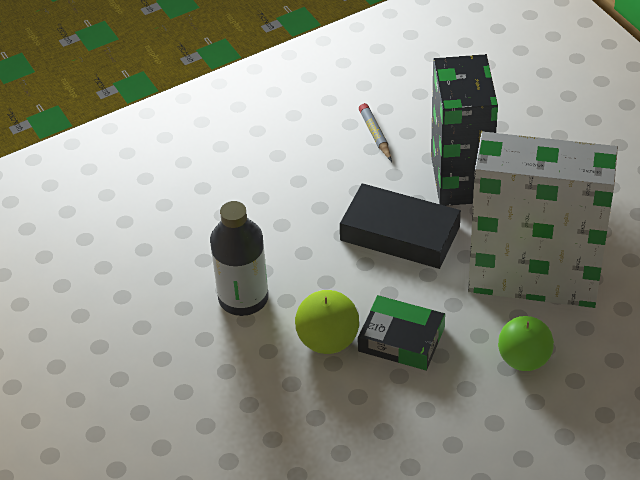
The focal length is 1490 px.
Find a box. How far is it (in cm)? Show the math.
Pixel: (401, 332)
Edge pixels: (365, 322), (438, 342)
Size in pixels = sqrt((438 - 365)^2 + (342 - 322)^2) = 76 px
Physical size ≈ 8.8 cm
Distance from the camera = focal length * physical size / size in pixels = 1490 * 8.8 / 76 = 172.5 cm
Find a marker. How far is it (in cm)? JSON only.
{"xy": [375, 129], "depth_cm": 197.9}
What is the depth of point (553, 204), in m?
1.66
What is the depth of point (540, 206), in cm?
166.9
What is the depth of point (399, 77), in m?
2.07
